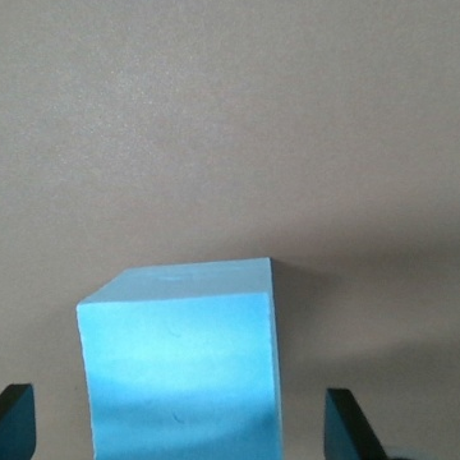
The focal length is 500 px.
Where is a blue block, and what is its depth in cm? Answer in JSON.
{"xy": [180, 369], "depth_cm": 14.6}
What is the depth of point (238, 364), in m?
0.144
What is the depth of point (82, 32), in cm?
20.8
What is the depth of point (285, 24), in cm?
19.9
